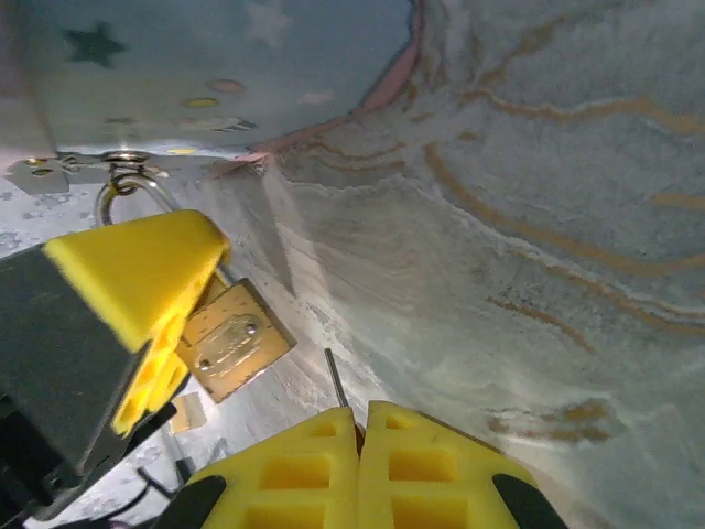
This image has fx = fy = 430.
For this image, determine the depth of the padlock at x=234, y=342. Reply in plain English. Relative to the camera, the padlock at x=234, y=342 sits at a depth of 125 mm.
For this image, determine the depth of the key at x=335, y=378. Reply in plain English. Relative to the camera, the key at x=335, y=378 sits at a depth of 122 mm.
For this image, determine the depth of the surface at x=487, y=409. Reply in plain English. Relative to the camera, the surface at x=487, y=409 sits at a depth of 75 mm.
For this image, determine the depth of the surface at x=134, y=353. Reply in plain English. Relative to the camera, the surface at x=134, y=353 sits at a depth of 104 mm.
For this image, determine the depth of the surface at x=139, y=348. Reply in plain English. Relative to the camera, the surface at x=139, y=348 sits at a depth of 104 mm.
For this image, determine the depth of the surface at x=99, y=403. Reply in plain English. Relative to the camera, the surface at x=99, y=403 sits at a depth of 105 mm.
